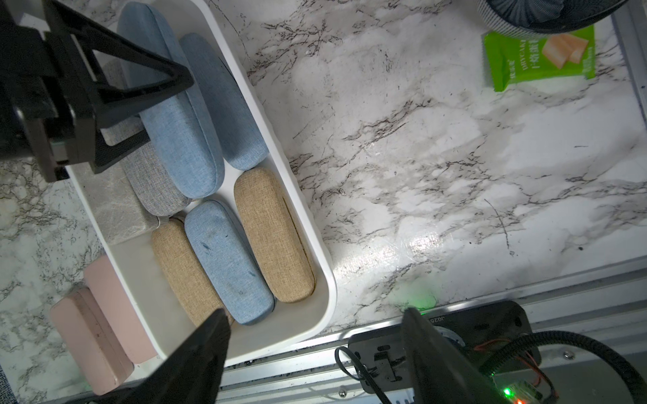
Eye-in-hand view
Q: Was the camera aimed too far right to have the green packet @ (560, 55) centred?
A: no
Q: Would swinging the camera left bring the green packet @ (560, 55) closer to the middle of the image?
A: no
